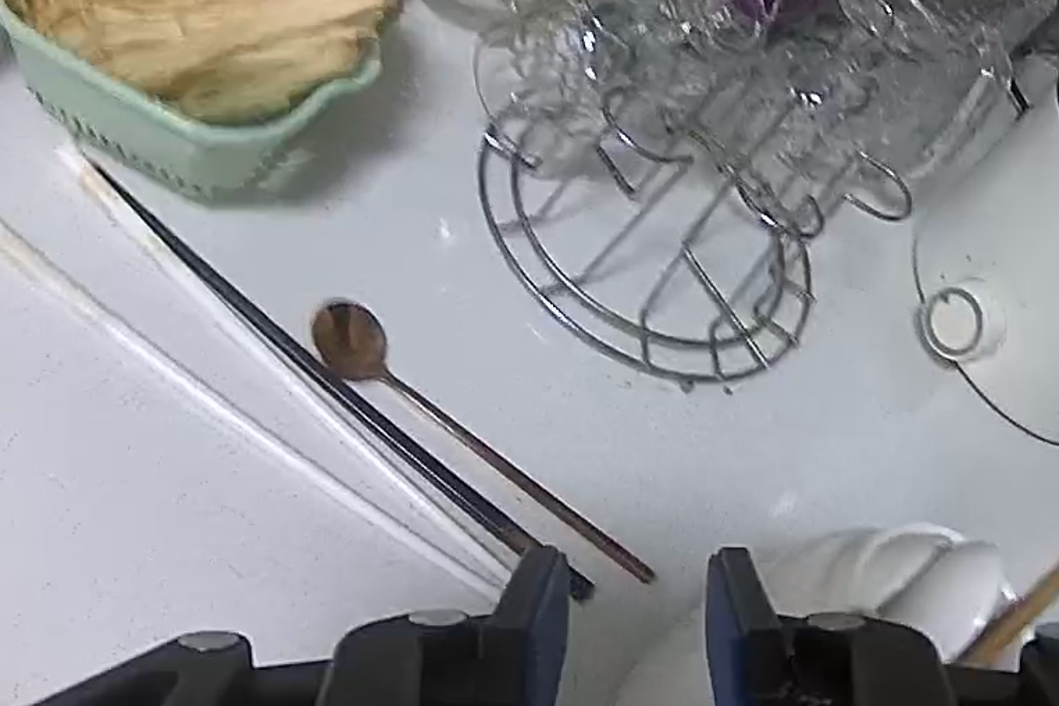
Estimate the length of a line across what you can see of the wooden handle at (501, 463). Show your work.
True size ≈ 12.2 cm
Endpoints: (385, 374), (652, 579)
Apparent size = √((652 − 385)² + (579 − 374)²) = 337 px
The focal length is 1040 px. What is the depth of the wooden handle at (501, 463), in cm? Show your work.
Depth = focal length × true size / apparent size = 1040 × 12.2 / 337 = 37.6 cm
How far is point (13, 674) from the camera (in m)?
0.249
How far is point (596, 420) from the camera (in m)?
0.403
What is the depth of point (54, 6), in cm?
32.1
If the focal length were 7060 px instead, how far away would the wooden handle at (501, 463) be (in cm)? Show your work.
Depth = focal length × true size / apparent size = 7060 × 12.2 / 337 = 255.6 cm
